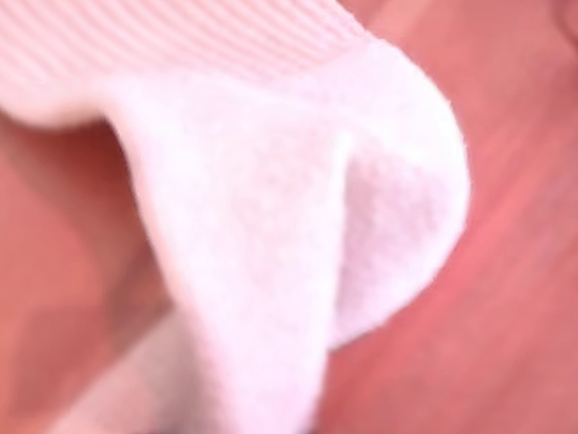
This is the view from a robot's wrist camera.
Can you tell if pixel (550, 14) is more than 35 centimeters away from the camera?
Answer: nope
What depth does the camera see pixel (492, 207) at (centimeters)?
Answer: 16.2 centimeters
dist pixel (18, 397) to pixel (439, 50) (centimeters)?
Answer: 10.9 centimeters
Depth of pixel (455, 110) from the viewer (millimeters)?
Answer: 166 millimeters
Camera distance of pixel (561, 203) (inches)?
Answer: 6.4 inches
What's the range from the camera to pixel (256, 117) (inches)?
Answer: 5.0 inches
